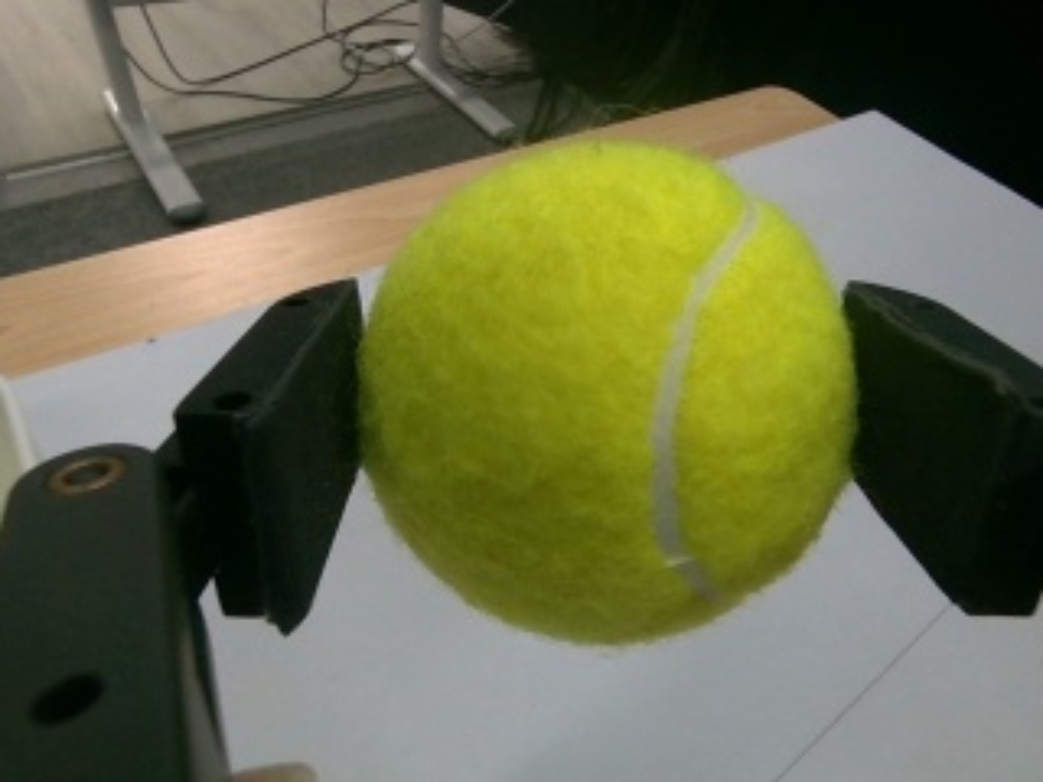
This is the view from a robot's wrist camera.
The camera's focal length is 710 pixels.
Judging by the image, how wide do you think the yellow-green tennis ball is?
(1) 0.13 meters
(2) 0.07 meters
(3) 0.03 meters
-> 2
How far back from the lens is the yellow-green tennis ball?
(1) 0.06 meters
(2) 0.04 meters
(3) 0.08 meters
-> 3
